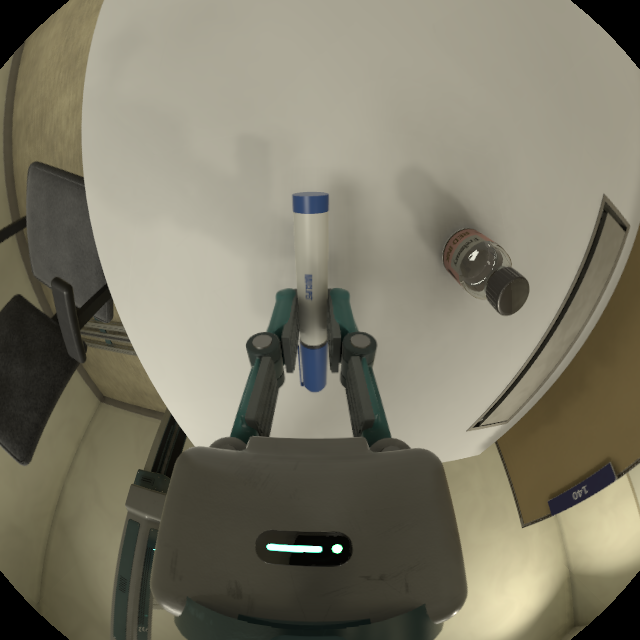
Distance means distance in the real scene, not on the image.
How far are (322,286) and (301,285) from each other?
1.1 cm

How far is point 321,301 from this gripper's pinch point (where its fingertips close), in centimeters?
1.2

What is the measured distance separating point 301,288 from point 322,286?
0.43 inches

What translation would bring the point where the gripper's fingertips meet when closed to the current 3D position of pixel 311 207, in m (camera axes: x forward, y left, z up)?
(-0.037, 0.000, 0.049)

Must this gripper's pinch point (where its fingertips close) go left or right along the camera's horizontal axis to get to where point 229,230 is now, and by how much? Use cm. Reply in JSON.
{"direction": "left", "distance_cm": 6.0}

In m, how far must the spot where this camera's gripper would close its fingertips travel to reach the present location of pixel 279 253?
0.064

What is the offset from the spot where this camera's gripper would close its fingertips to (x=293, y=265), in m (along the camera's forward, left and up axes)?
(0.040, 0.016, 0.040)

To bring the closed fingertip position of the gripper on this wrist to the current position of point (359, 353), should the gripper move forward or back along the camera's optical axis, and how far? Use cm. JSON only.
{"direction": "back", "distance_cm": 3.9}

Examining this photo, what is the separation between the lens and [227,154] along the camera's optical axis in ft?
0.413

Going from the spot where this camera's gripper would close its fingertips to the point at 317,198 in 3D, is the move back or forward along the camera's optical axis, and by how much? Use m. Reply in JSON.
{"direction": "back", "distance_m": 0.039}

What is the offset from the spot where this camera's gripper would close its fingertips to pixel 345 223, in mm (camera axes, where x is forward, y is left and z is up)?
(21, -21, 66)

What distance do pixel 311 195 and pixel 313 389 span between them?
12.9cm

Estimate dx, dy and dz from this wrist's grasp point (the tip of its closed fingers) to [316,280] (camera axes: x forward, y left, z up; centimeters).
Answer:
(-1.4, -0.2, 2.0)

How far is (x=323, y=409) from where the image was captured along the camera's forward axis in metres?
0.292

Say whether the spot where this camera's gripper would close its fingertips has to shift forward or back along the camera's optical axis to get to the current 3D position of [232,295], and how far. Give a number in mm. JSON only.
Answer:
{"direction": "forward", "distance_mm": 55}

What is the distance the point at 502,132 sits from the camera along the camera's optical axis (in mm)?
105

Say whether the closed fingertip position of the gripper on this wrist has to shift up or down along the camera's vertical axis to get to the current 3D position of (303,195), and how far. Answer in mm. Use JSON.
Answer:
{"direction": "up", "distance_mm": 55}

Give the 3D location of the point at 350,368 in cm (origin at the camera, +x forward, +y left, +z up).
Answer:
(9.4, -1.2, -1.9)

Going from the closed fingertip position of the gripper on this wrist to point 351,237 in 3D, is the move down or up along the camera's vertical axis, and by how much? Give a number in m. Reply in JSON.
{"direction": "up", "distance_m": 0.058}

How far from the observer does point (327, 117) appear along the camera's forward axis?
0.373 ft
